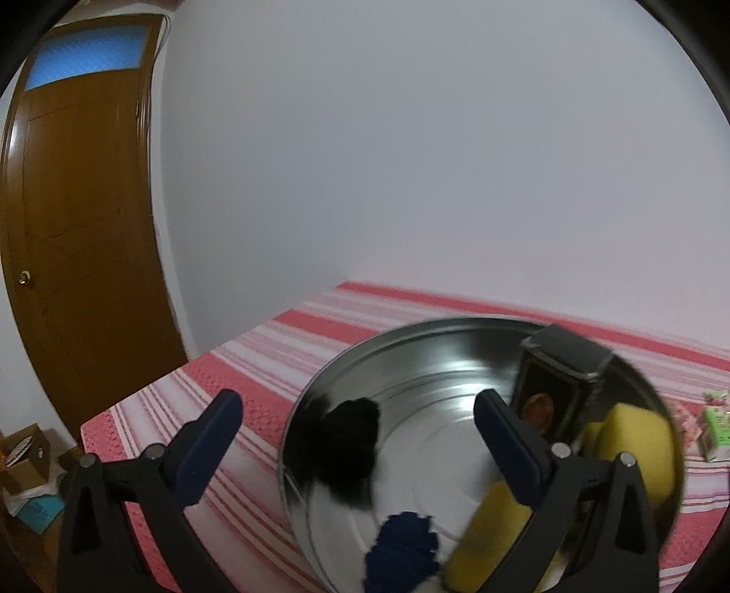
Input: how far behind the dark tin box at (561, 370), depth-wise, is the round steel basin at (410, 346)? Answer in mm. A rough figure will do. Number only.
Output: 106
Input: Give the 3D distance separating the round steel basin at (410, 346) and the red-and-white striped tablecloth at (256, 356). Answer in mm. A rough figure will do. Number only.
Output: 202
Input: Checking: how far is the red-and-white striped tablecloth at (256, 356) from my camera right now? Answer in mm. A rough figure will do. Number only.
Output: 335
Input: Which is the more faraway one, the spot at (190, 101) or the spot at (366, 127)?
Output: spot at (190, 101)
